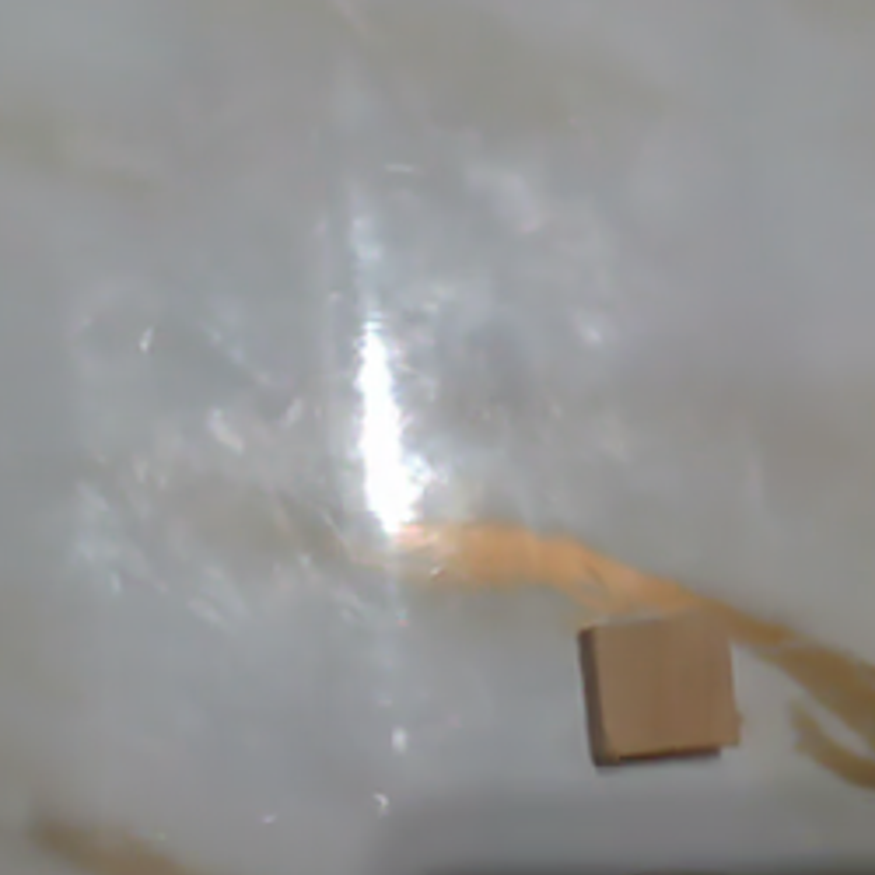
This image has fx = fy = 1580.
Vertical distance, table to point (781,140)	0.0 cm
